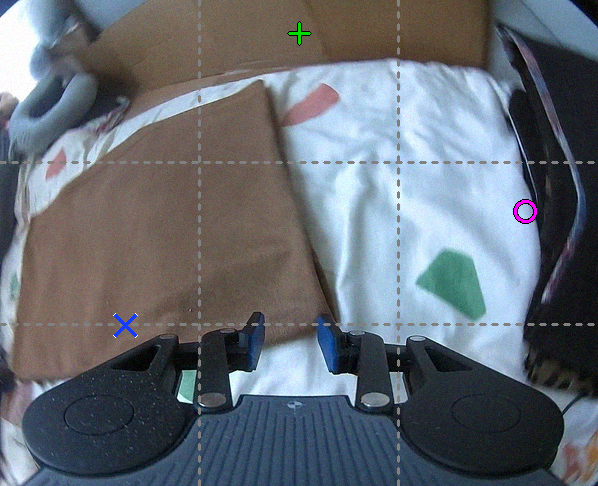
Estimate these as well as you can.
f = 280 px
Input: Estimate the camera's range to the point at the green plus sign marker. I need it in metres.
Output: Around 0.312m
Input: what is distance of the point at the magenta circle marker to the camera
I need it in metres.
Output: Around 0.155m
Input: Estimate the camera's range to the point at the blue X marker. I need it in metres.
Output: Around 0.221m
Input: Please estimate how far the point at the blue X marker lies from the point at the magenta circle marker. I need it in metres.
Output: Around 0.360m
